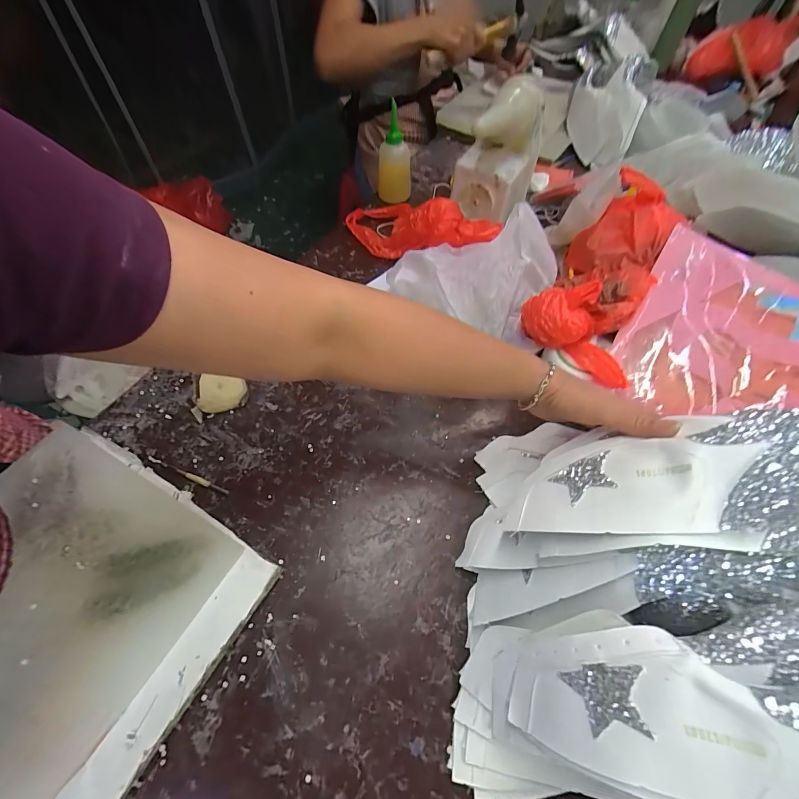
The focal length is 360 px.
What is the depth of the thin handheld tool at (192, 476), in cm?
42.8
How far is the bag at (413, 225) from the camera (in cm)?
62.2
